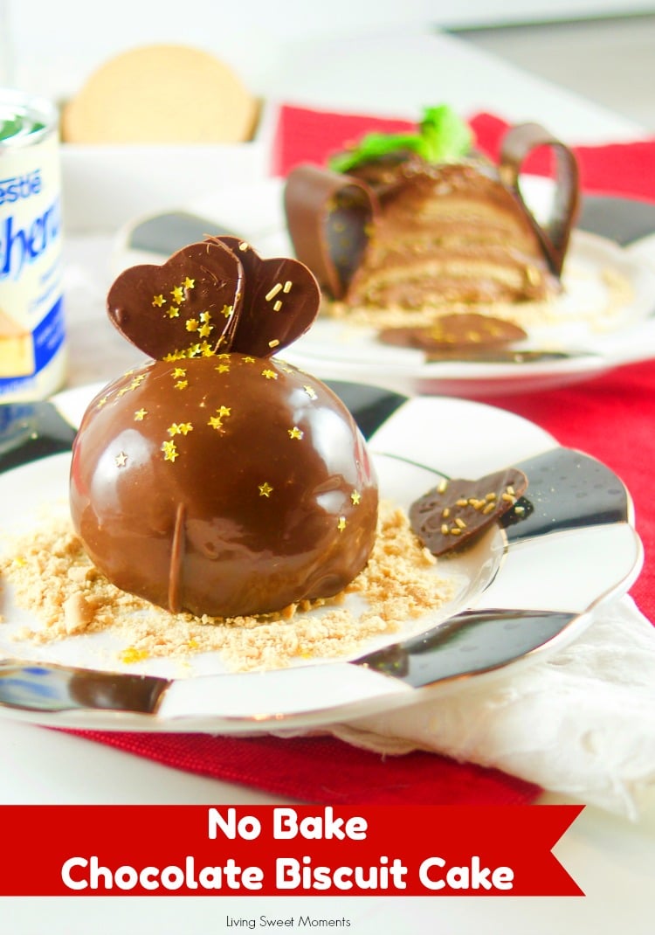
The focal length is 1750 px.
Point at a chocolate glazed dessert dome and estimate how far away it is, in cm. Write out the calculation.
Position in the image: (222, 445)
Opposite edges: (196, 245), (241, 613)
Apparent size = √((241 − 196)² + (613 − 245)²) = 371 px
Actual size ≈ 9.0 cm
Distance from the camera = focal length × actual size ÷ apparent size = 1750 × 9.0 ÷ 371 = 42.5 cm
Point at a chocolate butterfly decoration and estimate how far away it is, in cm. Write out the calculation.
Position in the image: (214, 302)
Opposite edges: (107, 308), (319, 296)
Apparent size = √((319 − 107)² + (308 − 296)²) = 212 px
Actual size ≈ 5.3 cm
Distance from the camera = focal length × actual size ÷ apparent size = 1750 × 5.3 ÷ 212 = 43.8 cm
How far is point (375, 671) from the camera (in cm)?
38.2
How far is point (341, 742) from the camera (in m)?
0.397
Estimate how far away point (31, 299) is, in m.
0.538
